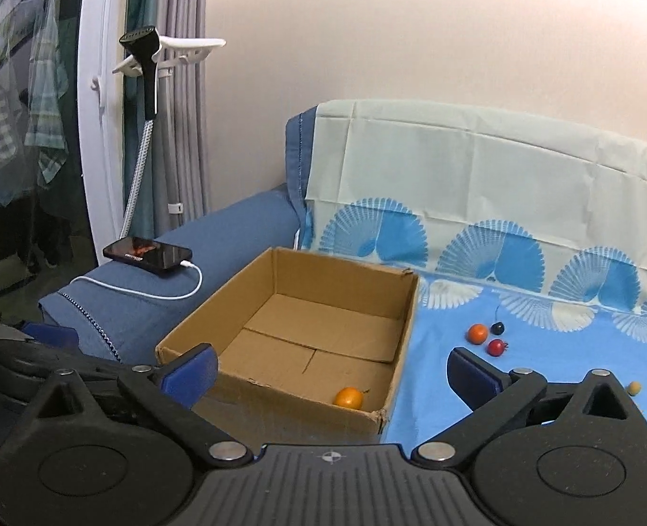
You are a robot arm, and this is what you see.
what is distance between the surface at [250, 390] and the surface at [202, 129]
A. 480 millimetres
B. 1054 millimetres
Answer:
B. 1054 millimetres
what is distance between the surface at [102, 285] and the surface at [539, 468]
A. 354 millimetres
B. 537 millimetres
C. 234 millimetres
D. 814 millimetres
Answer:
B. 537 millimetres
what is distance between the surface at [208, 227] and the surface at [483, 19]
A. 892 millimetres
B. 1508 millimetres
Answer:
A. 892 millimetres
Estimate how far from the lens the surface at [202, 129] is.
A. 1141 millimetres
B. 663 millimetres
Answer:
A. 1141 millimetres
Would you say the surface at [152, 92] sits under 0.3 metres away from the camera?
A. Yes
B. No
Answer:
B. No
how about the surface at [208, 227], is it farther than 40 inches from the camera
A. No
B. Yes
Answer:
A. No
